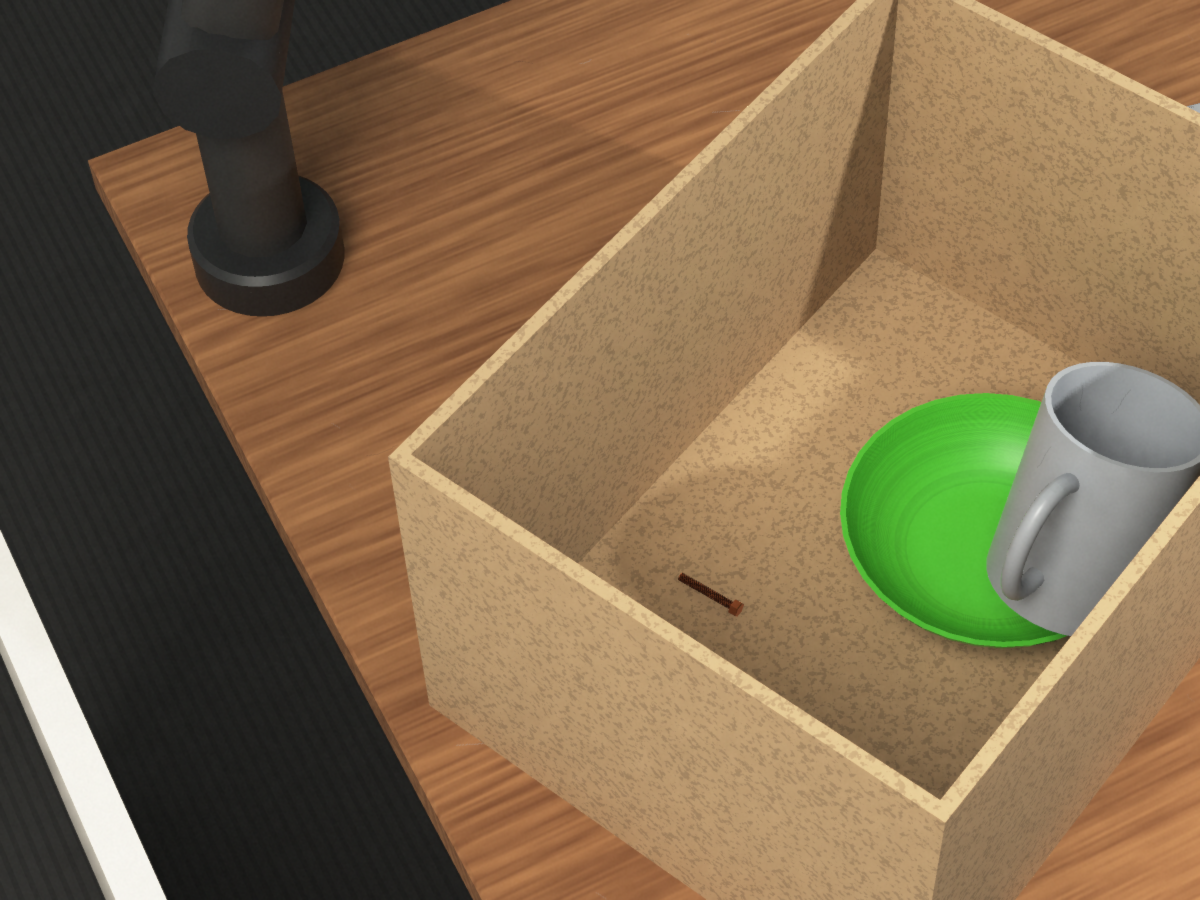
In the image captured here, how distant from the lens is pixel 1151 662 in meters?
1.21

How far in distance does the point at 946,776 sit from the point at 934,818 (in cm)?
25.7

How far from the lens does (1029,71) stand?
129.3 cm

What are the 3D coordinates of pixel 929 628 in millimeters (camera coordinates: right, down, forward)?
(168, 91, 1286)

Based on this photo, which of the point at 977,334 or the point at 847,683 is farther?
the point at 977,334

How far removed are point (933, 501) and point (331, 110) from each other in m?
0.46

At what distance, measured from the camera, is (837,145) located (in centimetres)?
135.6

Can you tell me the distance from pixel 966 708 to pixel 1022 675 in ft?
0.12

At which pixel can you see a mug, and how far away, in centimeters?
(1088, 494), 120.3 centimeters

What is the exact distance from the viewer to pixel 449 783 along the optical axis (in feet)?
4.22

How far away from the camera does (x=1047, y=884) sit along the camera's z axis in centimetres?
124.3

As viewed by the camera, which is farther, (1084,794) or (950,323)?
(950,323)

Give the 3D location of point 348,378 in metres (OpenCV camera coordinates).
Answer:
(-0.143, -0.041, 1.441)

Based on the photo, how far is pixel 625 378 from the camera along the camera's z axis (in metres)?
1.28

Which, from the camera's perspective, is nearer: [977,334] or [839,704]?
[839,704]

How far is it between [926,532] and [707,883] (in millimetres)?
245

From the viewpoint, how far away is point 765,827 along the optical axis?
1.14 m

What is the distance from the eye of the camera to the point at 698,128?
1.55m
